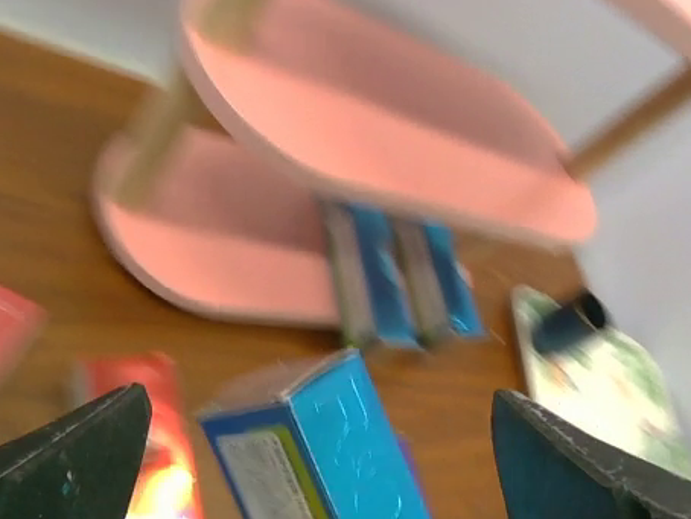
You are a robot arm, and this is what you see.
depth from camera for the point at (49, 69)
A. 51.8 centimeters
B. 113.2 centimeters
A. 51.8 centimeters
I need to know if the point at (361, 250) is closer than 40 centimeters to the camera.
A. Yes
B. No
B. No
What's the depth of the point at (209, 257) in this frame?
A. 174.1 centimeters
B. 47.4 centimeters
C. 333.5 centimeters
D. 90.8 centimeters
B. 47.4 centimeters
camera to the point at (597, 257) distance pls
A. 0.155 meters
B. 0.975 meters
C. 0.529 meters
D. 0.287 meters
B. 0.975 meters
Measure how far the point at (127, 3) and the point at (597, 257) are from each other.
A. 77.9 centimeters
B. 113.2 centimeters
A. 77.9 centimeters
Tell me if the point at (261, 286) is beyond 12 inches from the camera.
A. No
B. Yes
B. Yes
